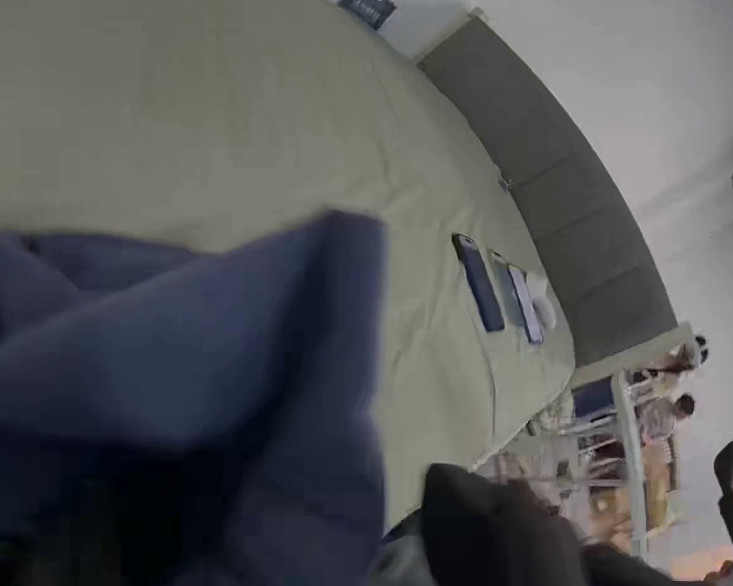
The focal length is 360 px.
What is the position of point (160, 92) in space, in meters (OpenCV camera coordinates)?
(-0.142, -0.150, 0.208)

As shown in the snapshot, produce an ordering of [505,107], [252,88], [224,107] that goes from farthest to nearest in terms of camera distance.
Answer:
[505,107], [252,88], [224,107]

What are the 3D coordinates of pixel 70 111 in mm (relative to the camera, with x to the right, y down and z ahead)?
(-168, -113, 146)

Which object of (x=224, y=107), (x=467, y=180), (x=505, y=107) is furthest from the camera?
(x=505, y=107)

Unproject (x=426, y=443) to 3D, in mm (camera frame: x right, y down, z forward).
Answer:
(53, 125, 285)

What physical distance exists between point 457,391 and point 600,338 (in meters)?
0.615

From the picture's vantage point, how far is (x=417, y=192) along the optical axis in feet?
1.551

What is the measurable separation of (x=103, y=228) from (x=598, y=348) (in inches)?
36.75

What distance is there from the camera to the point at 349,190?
34.0 cm

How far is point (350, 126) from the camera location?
0.414m

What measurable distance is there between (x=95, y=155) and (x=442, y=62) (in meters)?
1.231

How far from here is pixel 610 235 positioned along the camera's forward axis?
2.501 feet

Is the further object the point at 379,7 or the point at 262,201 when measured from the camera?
the point at 379,7

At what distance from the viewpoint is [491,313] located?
0.507m

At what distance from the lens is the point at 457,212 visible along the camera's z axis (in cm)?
57.4

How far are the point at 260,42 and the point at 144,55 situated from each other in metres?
0.193

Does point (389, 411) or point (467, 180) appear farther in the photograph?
point (467, 180)

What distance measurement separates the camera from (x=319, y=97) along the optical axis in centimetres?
39.1

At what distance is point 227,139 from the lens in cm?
24.0

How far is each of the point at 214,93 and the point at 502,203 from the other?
725 mm

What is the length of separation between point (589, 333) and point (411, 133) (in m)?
0.608

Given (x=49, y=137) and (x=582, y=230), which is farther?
(x=582, y=230)

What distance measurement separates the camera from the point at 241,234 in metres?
0.214
